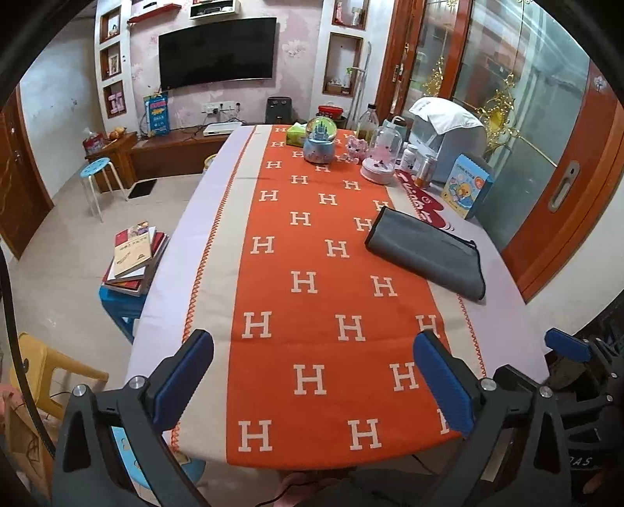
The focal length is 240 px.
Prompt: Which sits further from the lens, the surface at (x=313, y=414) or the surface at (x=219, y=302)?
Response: The surface at (x=219, y=302).

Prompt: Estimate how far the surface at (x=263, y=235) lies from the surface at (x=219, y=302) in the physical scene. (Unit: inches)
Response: Approximately 7.0 inches.

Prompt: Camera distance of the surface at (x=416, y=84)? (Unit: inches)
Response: Approximately 40.5 inches.

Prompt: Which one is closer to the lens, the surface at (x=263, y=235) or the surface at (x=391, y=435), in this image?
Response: The surface at (x=391, y=435).

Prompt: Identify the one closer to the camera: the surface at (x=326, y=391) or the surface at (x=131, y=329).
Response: The surface at (x=326, y=391).

